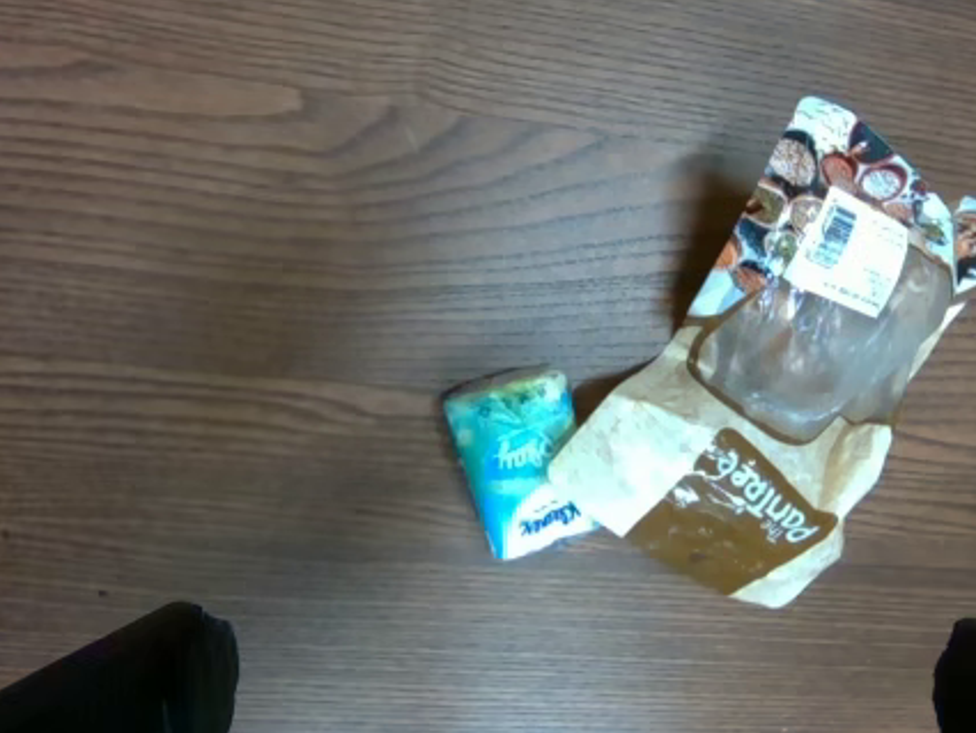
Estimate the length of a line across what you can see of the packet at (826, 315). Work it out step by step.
Actual size ≈ 18.8 cm
Edges: (661, 559), (919, 179)
Size in pixels = √((919 − 661)² + (559 − 179)²) = 459 px
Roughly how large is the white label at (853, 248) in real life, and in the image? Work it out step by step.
Actual size ≈ 3.9 cm
Edges: (831, 299), (872, 207)
Size in pixels = √((872 − 831)² + (299 − 207)²) = 101 px
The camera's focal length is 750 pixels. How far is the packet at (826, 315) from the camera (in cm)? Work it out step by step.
Depth = focal length × actual size / size in pixels = 750 × 18.8 / 459 = 30.7 cm
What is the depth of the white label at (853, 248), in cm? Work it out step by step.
Depth = focal length × actual size / size in pixels = 750 × 3.9 / 101 = 29.0 cm
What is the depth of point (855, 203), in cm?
28.7
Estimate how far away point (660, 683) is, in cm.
36.7
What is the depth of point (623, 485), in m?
0.305
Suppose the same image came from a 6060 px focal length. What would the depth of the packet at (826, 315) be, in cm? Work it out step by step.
Depth = focal length × actual size / size in pixels = 6060 × 18.8 / 459 = 248.2 cm
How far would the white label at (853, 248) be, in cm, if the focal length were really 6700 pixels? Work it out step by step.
Depth = focal length × actual size / size in pixels = 6700 × 3.9 / 101 = 258.7 cm
